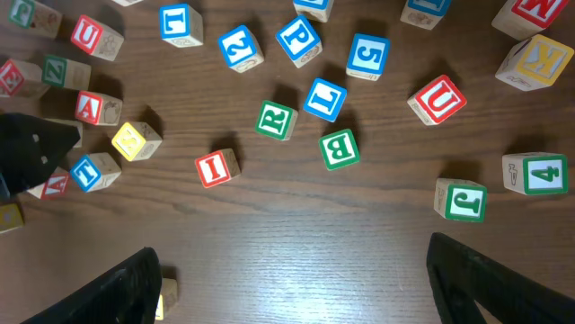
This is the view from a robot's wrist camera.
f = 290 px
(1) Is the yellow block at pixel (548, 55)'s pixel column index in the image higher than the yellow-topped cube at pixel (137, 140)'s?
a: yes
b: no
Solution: a: yes
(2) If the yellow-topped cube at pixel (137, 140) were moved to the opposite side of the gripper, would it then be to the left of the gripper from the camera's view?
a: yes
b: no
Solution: b: no
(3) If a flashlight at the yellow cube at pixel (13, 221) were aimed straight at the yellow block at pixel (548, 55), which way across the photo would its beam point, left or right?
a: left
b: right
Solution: b: right
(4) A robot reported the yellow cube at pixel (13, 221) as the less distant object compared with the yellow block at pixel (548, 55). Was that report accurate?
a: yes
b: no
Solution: b: no
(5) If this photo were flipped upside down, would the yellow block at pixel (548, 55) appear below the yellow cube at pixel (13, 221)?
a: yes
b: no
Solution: a: yes
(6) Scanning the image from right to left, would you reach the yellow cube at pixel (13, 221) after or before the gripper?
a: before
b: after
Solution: b: after
